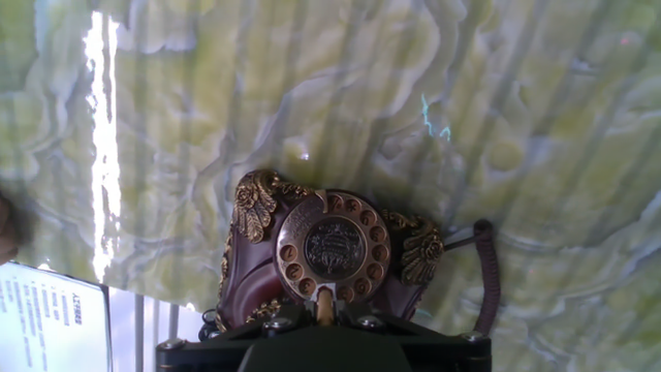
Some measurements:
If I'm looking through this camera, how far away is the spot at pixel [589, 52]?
32.6 cm

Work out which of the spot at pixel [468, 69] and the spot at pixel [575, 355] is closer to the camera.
The spot at pixel [468, 69]

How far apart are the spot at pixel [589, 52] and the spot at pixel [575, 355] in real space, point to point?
30.5 cm

